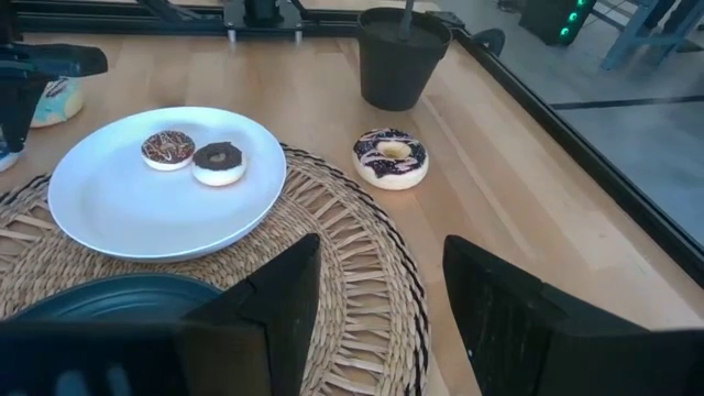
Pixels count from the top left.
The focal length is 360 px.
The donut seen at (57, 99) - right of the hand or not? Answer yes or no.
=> No
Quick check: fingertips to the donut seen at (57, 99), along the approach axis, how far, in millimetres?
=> Approximately 301 millimetres
